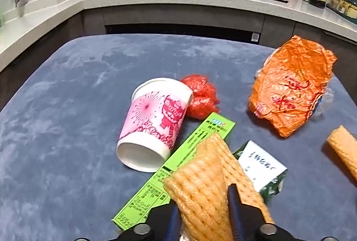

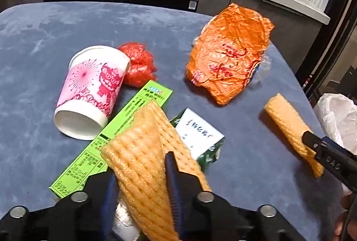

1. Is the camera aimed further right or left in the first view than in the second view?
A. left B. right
A
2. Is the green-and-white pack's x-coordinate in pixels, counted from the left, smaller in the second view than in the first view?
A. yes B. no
A
